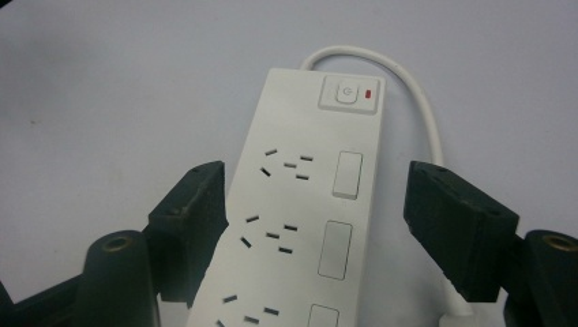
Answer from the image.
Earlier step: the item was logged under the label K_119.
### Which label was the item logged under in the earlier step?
K_119

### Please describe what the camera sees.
A white power strip with rows of sockets and switches lies on a plain pale surface, with its white cord curving around from the top to the right. Two dark gripper fingers reach in from the left and right edges of the view.

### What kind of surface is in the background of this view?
A plain, pale grey-white surface

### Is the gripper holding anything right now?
No, its fingers are open and nothing is gripped between them.

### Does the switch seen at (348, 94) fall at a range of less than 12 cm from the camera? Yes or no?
no

